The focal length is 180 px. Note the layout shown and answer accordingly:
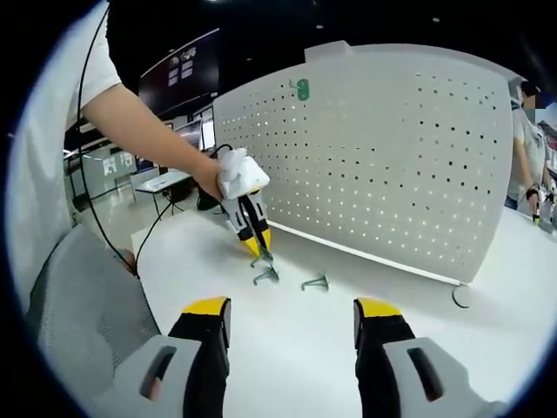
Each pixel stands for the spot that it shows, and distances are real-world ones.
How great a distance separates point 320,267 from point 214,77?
2.453ft

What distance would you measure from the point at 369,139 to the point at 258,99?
0.880 ft

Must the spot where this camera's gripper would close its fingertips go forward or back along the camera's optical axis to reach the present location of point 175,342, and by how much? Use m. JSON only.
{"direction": "back", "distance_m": 0.076}

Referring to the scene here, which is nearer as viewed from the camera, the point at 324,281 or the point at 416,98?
the point at 416,98

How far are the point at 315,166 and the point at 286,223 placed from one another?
0.165 m

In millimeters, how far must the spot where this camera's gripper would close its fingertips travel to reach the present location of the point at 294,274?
189

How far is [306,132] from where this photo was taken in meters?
0.322

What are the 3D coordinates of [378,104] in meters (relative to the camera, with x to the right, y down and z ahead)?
(0.136, -0.167, 0.222)

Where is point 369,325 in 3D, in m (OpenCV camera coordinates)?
(0.040, 0.055, 0.073)

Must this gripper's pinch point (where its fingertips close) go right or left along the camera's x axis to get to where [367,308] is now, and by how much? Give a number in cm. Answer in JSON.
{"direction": "right", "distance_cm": 3.3}

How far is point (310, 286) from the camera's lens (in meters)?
0.281

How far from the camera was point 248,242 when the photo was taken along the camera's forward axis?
339 mm

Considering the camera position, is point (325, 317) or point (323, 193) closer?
point (325, 317)

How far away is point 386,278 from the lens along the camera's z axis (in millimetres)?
276

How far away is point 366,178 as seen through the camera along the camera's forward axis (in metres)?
0.283

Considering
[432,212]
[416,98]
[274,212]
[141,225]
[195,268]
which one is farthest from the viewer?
[141,225]

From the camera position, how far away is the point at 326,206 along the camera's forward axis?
1.169 feet

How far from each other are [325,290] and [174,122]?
5.630 metres

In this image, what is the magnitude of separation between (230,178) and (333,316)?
10.05 inches

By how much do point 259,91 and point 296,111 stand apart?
0.389 feet

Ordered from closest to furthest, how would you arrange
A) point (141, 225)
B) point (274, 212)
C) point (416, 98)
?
point (416, 98) → point (274, 212) → point (141, 225)

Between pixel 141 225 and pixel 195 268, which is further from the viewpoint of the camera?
pixel 141 225

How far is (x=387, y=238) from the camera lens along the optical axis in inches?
11.54

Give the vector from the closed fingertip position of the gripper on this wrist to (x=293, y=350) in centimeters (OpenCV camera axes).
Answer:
(-0.6, 11.0, 5.1)

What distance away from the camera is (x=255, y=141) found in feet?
1.363

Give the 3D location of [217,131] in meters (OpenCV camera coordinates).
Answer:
(-0.226, -0.261, 0.506)

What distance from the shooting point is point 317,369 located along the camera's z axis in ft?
0.497
